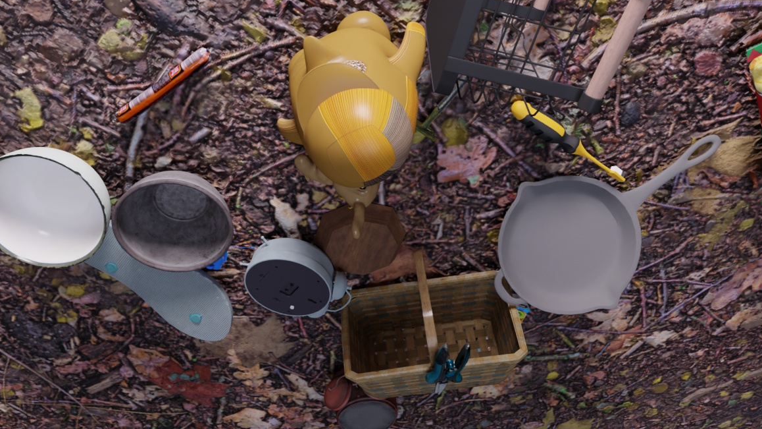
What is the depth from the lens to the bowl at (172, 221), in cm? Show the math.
Opposite edges: (111, 223), (232, 223)
Physical size across the line of sight ≈ 15.4 cm
Size in the image = 232 − 111 = 121 px
Focal length ≈ 600 px
Depth = focal length × physical size / size in the image = 600 × 15.4 / 121 = 76.4 cm
